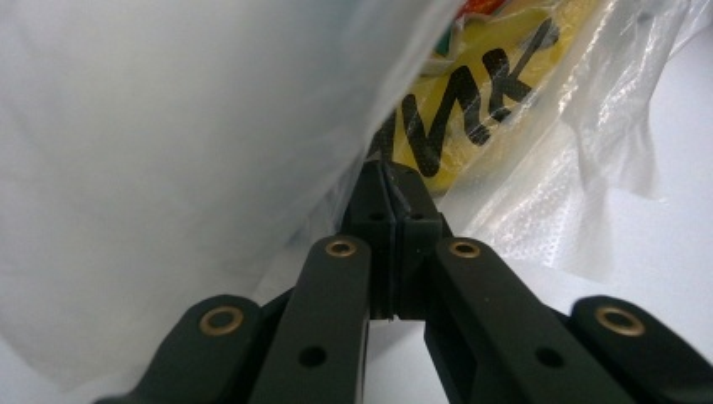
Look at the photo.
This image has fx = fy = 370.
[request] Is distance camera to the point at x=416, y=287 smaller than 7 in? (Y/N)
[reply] Y
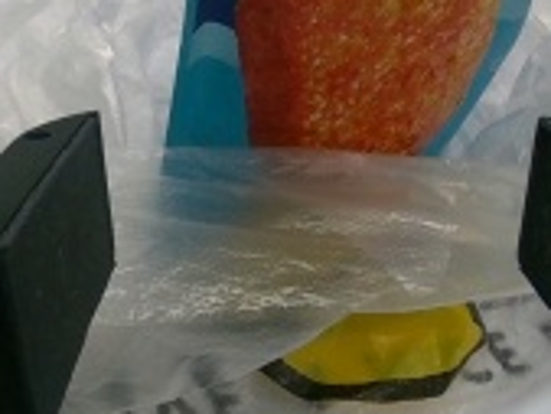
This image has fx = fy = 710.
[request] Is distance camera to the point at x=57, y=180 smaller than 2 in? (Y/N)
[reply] N
